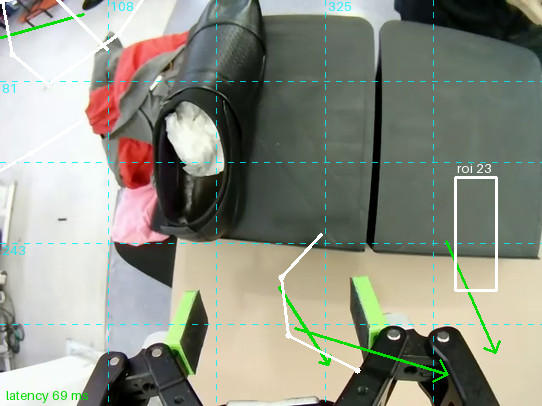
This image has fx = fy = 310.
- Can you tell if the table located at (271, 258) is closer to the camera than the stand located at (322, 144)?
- No
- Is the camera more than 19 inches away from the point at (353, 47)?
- No
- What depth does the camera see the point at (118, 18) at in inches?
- 69.0 inches
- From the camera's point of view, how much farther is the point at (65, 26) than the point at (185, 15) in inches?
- 12.0 inches
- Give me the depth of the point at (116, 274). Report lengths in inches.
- 56.5 inches
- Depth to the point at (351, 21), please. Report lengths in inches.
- 11.1 inches
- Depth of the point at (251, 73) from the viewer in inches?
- 10.4 inches
